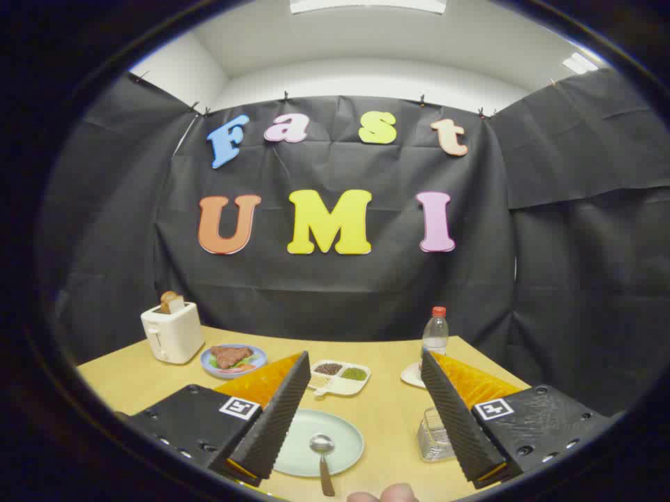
Query: What's the length of the vector from the small saucer located at (412,376) to the divided condiment dish located at (339,375) in inches?
Result: About 7.4 inches
Query: Depth of the small saucer located at (412,376) from the viewer in inches?
Result: About 18.4 inches
Query: Camera distance of the table located at (389,411) in inches?
Result: About 13.1 inches
